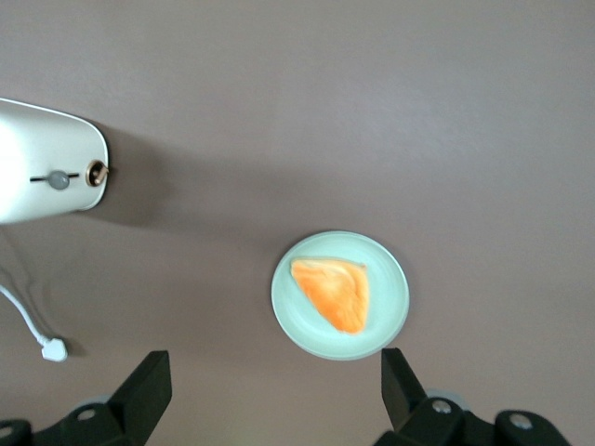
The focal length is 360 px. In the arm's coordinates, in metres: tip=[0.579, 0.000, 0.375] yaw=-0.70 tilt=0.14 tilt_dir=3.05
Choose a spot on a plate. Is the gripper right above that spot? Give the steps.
Plate: pixel (302, 322)
Spot straight below the gripper: (325, 206)
Offset right in the image ≈ -0.035 m
Offset up in the image ≈ -0.180 m
Image right, in the arm's axes = (cos(yaw), sin(yaw)) = (cos(-0.70), sin(-0.70)) = (0.765, -0.644)
Image up, in the arm's axes = (-sin(yaw), cos(yaw)) = (0.644, 0.765)
Move = offset right × image right + offset up × image up = -0.035 × (0.765, -0.644) + (-0.180) × (0.644, 0.765) = (-0.143, -0.115) m
Goal = tip + move = (0.579, 0.000) + (-0.143, -0.115) = (0.436, -0.115) m
Distance to move = √((-0.143)² + (-0.115)²) = 0.184 m
Lined up (within 0.02 m)? 0.184 ≥ 0.02, so no
